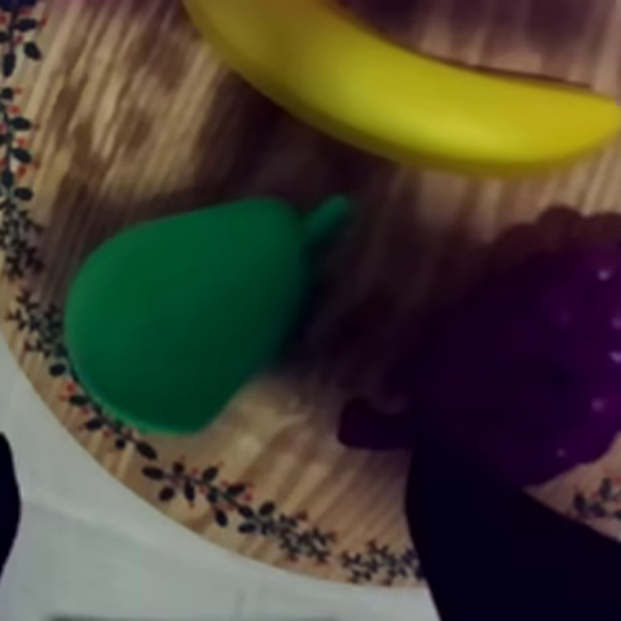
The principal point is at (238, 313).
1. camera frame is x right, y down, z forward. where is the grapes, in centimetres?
(9.4, 0.5, 14.4)
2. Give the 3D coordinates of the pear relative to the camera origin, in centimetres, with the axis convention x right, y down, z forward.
(-1.4, 0.0, 17.0)
